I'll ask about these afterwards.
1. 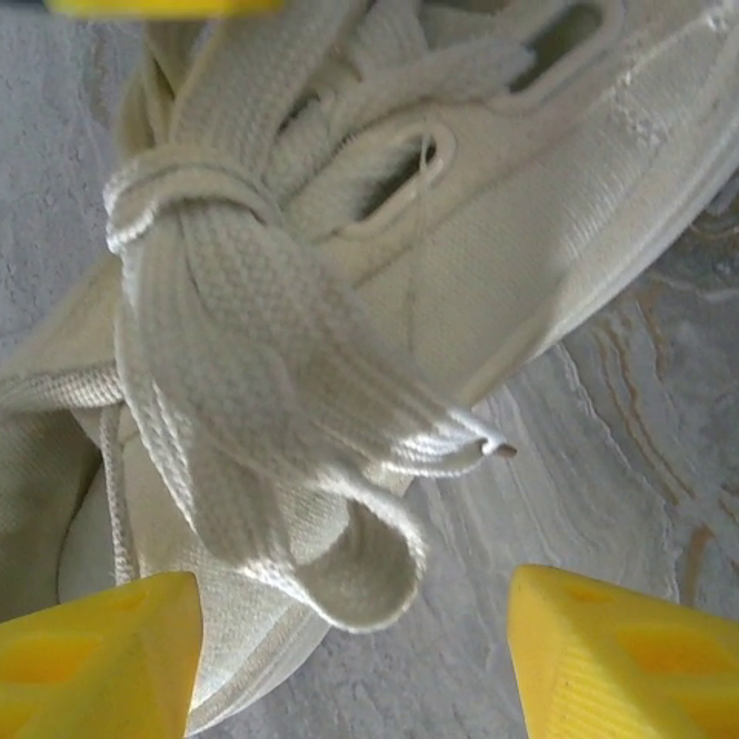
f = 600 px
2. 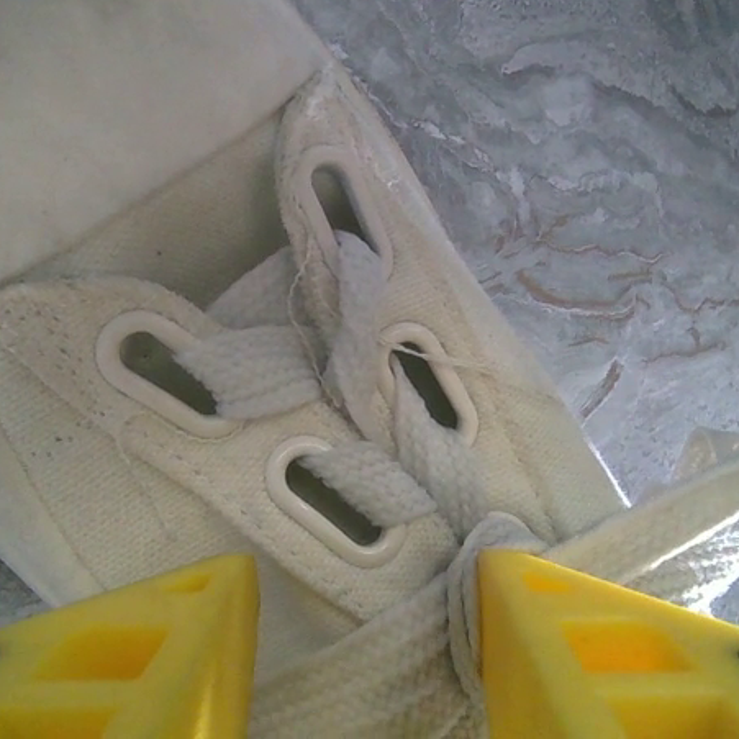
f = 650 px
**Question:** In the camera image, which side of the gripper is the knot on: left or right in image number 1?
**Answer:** left

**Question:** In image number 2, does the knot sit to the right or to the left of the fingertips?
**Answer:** right

